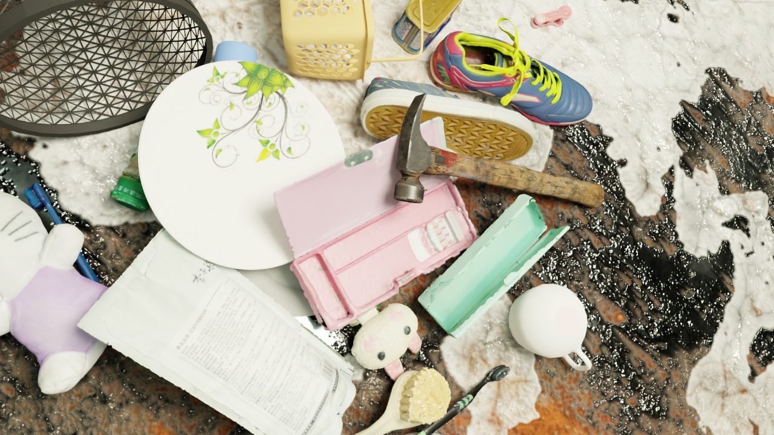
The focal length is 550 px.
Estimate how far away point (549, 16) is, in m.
0.791
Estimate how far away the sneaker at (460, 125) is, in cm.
70.6
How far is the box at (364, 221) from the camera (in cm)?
64.4
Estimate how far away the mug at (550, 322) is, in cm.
69.0
